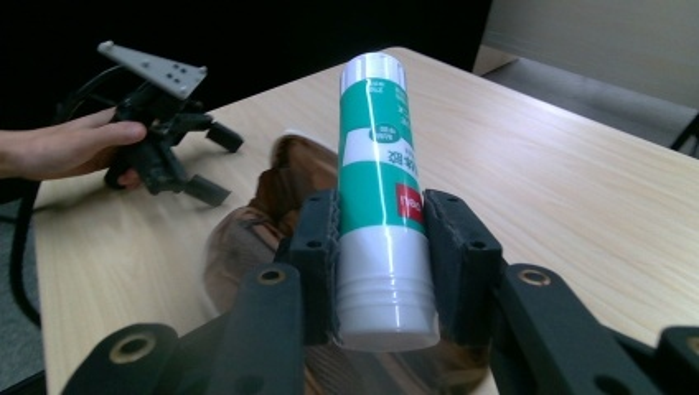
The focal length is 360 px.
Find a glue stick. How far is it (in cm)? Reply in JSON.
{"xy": [384, 293], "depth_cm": 8.2}
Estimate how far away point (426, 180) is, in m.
0.384
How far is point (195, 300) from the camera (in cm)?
29.2
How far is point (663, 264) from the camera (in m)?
0.292
